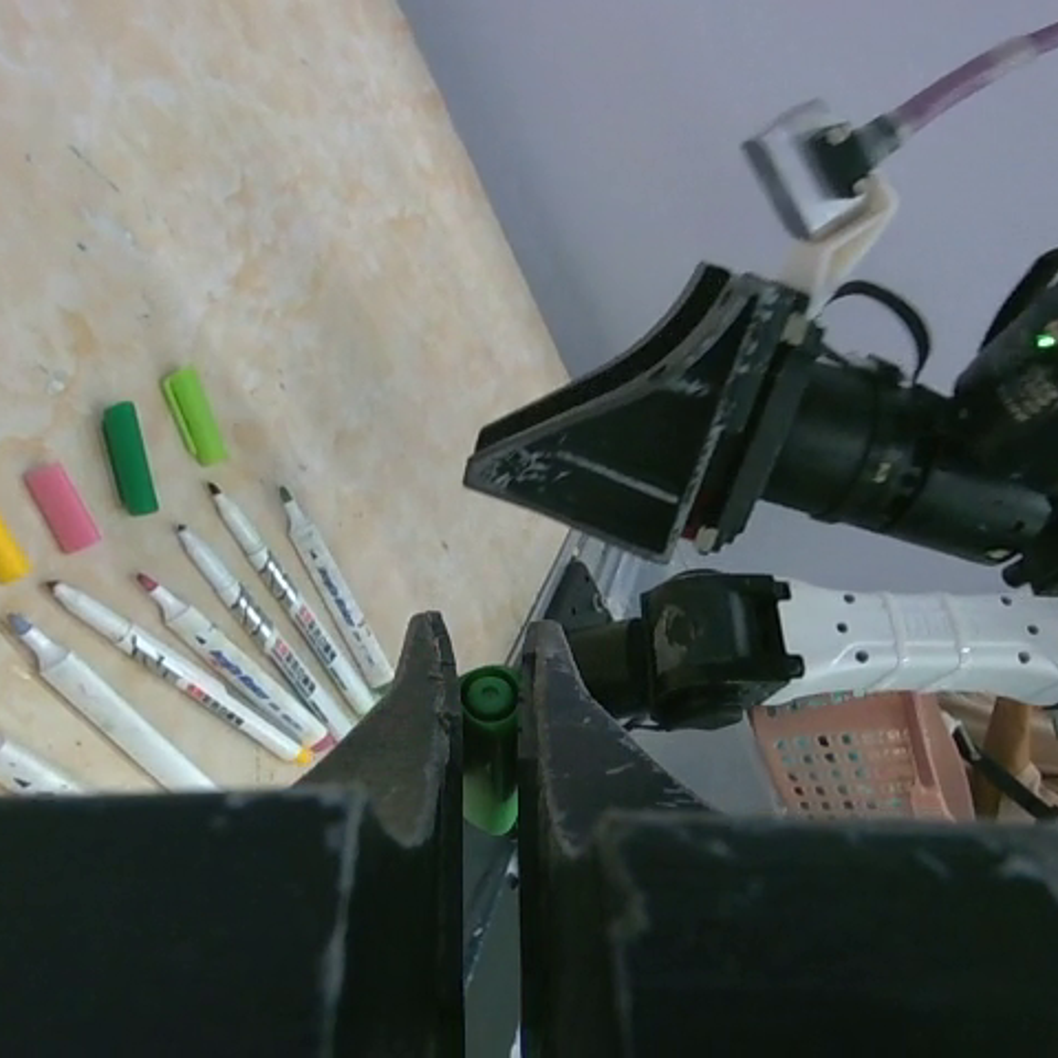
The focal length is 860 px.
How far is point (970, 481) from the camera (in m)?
0.295
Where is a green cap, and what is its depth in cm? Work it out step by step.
Position in the image: (190, 408)
Edge pixels: (176, 370), (211, 463)
Size in pixels = √((211 − 176)² + (463 − 370)²) = 99 px
Actual size ≈ 4.0 cm
Depth = focal length × actual size / size in pixels = 860 × 4.0 / 99 = 34.7 cm
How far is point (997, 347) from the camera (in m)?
0.272
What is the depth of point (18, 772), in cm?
26.0
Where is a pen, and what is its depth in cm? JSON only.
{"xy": [65, 671], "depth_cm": 28.0}
